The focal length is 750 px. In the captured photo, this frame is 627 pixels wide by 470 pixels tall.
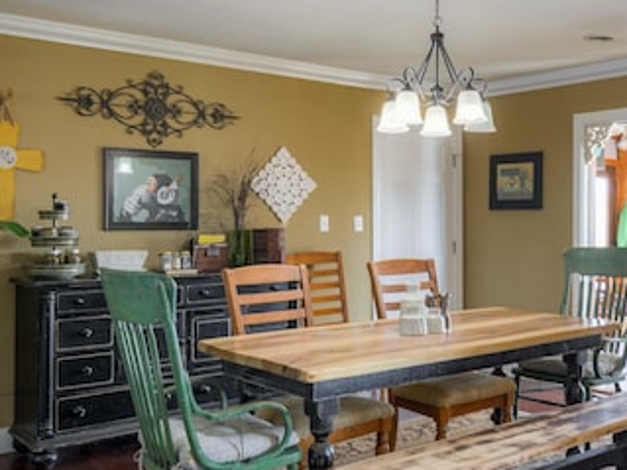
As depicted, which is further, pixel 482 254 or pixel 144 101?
pixel 482 254

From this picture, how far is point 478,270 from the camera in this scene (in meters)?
6.03

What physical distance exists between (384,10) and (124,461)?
8.84 ft

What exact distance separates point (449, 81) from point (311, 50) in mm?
1542

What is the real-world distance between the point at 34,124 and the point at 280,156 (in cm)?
156

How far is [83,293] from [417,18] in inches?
89.7

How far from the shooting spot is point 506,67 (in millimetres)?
5238

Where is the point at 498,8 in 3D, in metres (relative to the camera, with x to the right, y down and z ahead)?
(0.95, -1.17, 3.76)

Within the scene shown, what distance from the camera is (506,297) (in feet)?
19.1

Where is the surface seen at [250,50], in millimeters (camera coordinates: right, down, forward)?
(-389, -1190, 4926)

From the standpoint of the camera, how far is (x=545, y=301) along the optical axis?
5.47 meters

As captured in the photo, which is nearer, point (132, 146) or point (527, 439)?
point (527, 439)

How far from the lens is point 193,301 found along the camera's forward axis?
14.4 ft

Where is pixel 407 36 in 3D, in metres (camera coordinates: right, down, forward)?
(0.56, -1.18, 4.41)

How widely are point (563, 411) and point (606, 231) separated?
5043 millimetres

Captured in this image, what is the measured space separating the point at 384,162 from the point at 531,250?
4.38 ft

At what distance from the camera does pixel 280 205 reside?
526 cm

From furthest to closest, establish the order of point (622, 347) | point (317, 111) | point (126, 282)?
1. point (317, 111)
2. point (622, 347)
3. point (126, 282)

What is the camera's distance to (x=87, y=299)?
13.4 feet

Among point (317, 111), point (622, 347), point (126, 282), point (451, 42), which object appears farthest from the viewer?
point (317, 111)

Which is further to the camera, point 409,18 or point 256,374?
point 409,18

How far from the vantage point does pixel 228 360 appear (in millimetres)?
2831

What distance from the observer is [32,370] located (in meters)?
4.10
